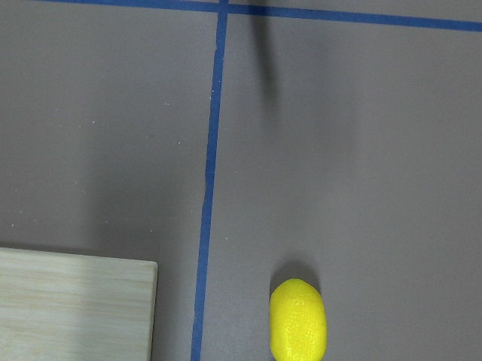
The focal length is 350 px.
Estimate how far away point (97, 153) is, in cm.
36.4
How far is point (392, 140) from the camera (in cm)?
36.4
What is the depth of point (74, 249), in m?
0.361
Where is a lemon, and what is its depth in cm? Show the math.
Pixel: (297, 308)
Endpoints: (269, 319), (325, 319)
Apparent span = 325 - 269 = 56 px
True span: about 5.2 cm
Distance = focal length * true span / apparent span = 350 * 5.2 / 56 = 32.5 cm
